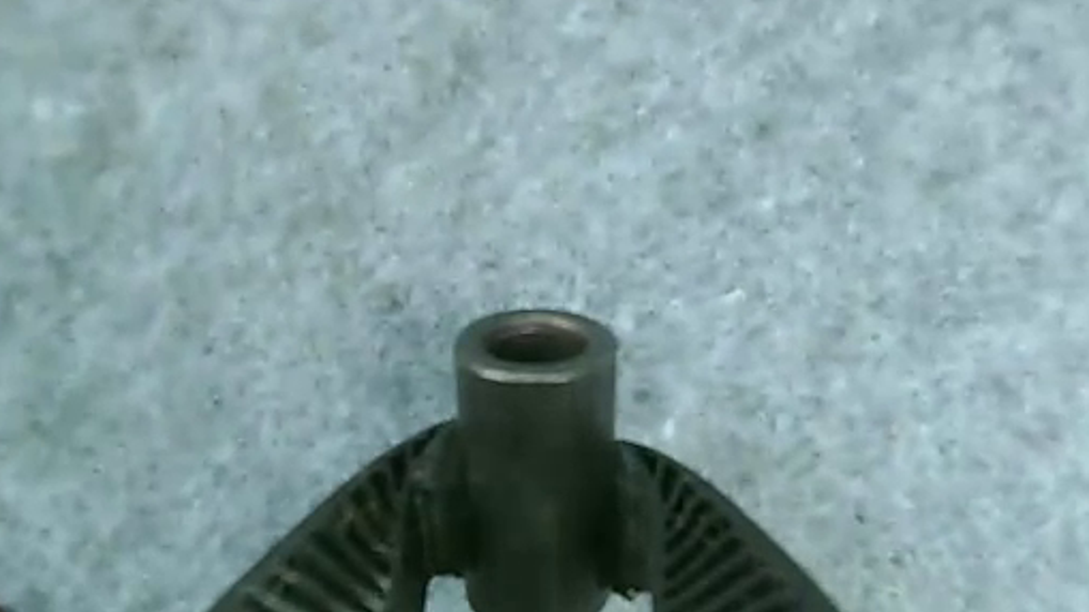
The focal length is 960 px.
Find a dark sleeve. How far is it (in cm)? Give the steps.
Position in the image: (535, 426)
Edge pixels: (466, 476), (616, 468)
Span in the image = sqrt((616 - 466)^2 + (476 - 468)^2) = 150 px
Real span ≈ 1.7 cm
Distance = focal length * real span / span in the image = 960 * 1.7 / 150 = 10.9 cm
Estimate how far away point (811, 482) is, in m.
0.14
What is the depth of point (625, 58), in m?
0.14
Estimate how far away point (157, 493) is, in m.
0.15
